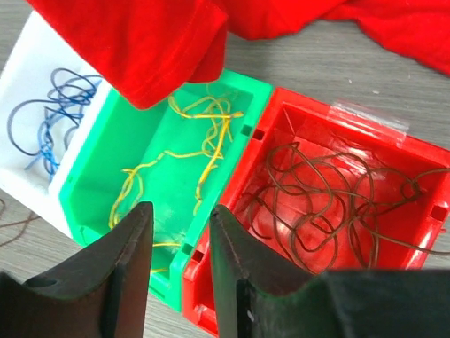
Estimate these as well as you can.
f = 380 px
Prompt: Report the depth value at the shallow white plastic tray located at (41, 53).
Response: 36.7 cm, roughly.

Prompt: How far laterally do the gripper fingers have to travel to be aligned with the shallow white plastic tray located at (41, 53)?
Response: Approximately 13.6 cm to the left.

